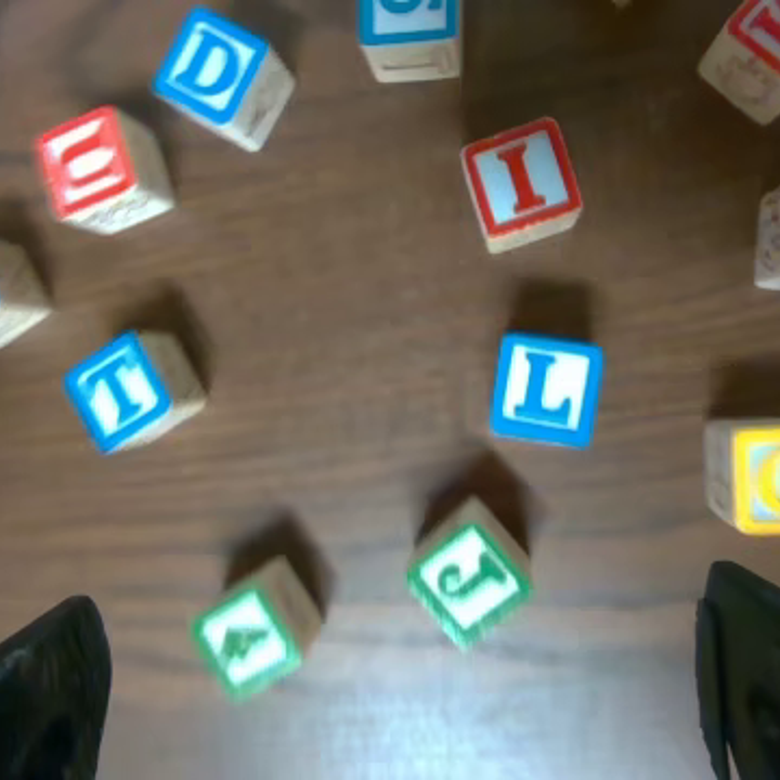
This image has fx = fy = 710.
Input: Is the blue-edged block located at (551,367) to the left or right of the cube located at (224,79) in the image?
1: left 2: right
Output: 2
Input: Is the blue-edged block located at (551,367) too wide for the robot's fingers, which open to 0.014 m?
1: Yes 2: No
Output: 1
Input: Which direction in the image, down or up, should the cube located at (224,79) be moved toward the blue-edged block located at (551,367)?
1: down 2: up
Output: 1
